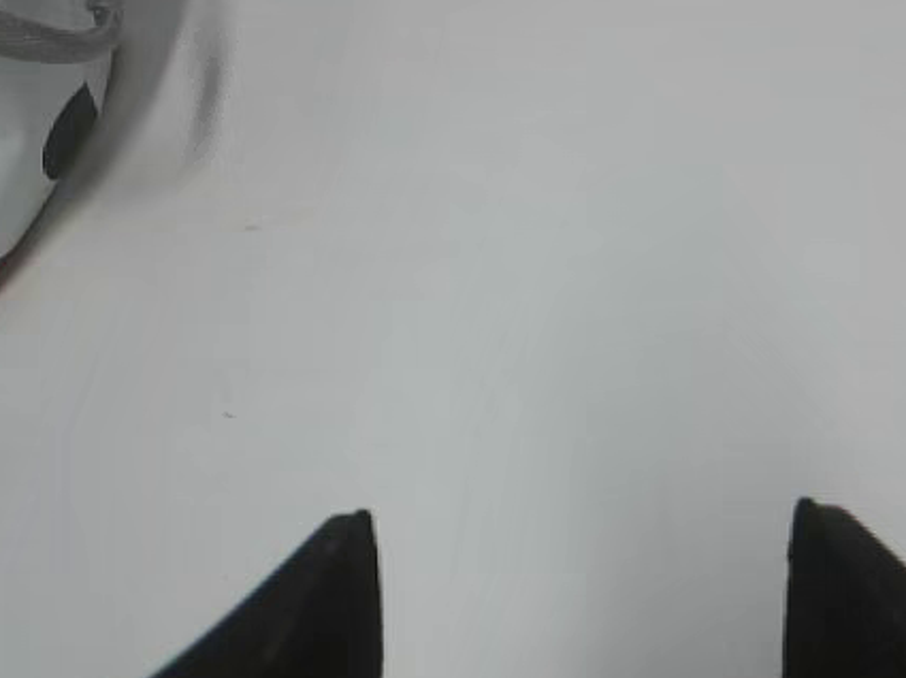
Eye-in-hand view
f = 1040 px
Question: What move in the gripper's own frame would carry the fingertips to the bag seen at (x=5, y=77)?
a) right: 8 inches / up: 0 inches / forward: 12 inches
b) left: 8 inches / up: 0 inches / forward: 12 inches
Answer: b)

